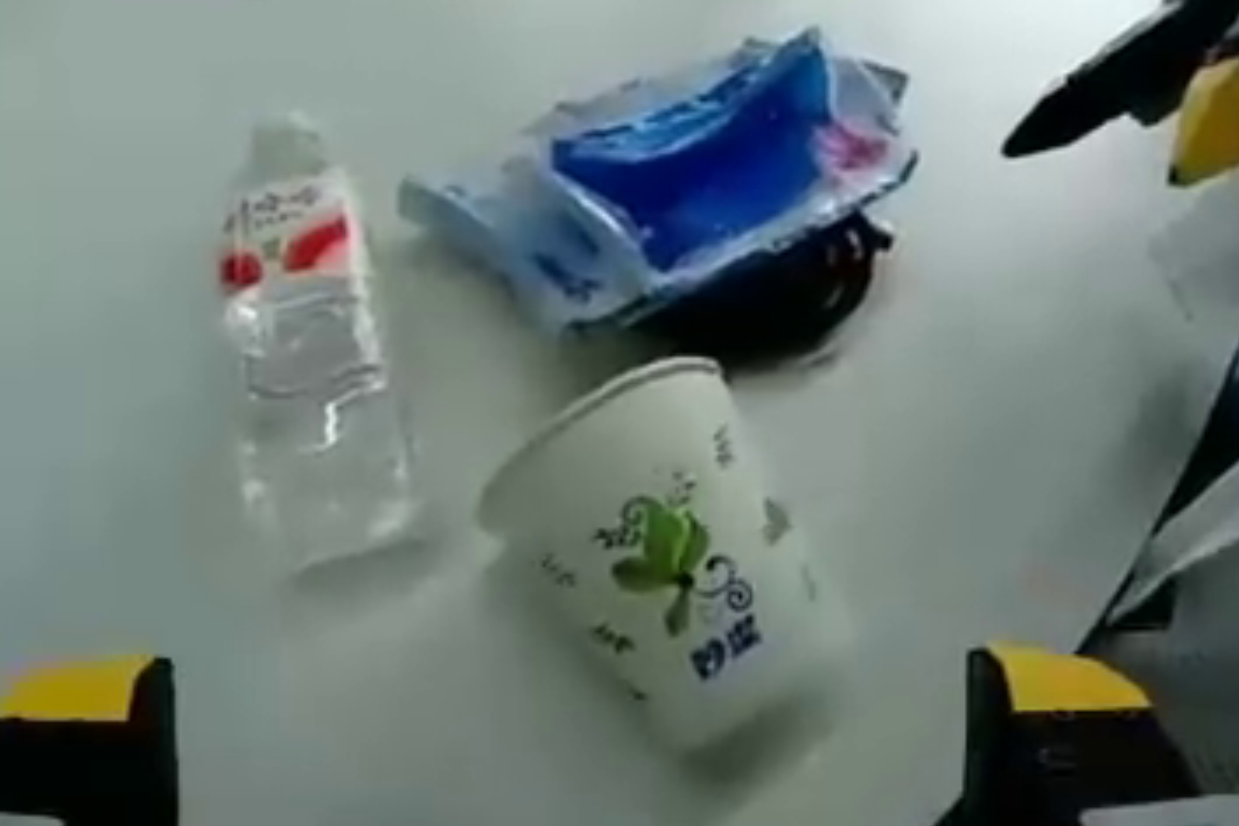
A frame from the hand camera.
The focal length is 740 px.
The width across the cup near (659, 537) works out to 2.3 in.
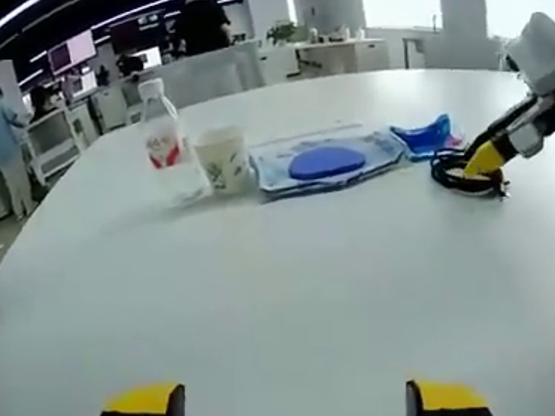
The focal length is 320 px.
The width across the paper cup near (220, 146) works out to 2.3 in.
